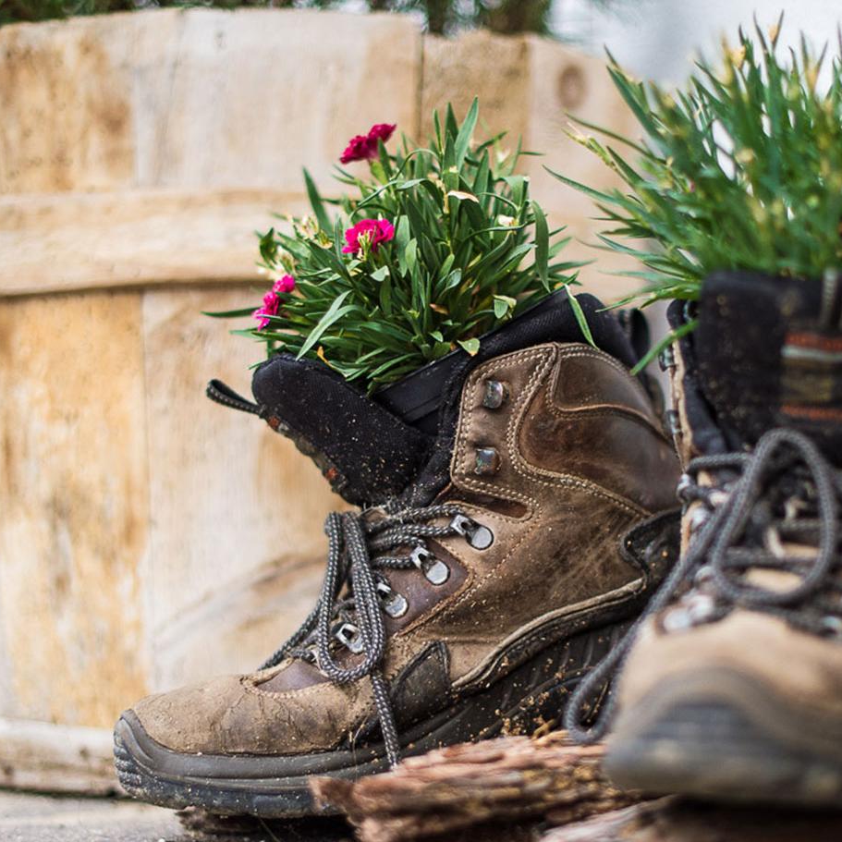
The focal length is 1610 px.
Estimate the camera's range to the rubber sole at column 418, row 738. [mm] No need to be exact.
Around 671 mm.
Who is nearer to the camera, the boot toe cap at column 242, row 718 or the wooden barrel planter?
The boot toe cap.
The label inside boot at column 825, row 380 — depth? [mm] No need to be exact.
Around 557 mm.
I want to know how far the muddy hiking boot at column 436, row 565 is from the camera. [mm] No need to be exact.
Around 679 mm.
